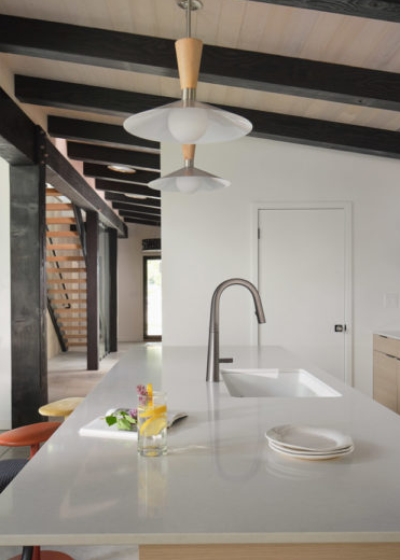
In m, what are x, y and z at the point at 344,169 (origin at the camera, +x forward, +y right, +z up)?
(5.59, 1.26, 0.97)

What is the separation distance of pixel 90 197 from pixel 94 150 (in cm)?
101

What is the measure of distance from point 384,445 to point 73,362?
847 cm

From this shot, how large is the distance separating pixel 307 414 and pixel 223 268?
349 centimetres

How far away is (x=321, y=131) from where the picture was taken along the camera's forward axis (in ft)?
16.6

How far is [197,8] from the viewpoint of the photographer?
2976 millimetres

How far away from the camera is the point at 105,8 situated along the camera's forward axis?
10.4 feet

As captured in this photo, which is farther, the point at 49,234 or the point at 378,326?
the point at 49,234

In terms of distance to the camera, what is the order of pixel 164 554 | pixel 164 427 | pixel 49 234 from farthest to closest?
1. pixel 49 234
2. pixel 164 427
3. pixel 164 554

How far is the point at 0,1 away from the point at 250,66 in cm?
143

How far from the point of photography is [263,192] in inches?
221

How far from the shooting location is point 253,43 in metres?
3.45

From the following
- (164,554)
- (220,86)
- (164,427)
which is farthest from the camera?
(220,86)

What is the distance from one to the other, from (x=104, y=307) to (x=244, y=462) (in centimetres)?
961

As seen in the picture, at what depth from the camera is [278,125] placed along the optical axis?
16.6 ft

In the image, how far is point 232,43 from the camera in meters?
3.49

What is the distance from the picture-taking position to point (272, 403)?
236 centimetres

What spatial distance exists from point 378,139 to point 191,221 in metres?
1.72

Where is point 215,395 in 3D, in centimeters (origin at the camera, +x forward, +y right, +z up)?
(251, 5, -43)

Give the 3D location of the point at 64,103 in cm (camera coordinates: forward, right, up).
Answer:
(465, -102, 132)

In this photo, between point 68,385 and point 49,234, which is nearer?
point 68,385

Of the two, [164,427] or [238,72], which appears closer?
[164,427]

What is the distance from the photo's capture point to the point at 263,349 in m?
3.87
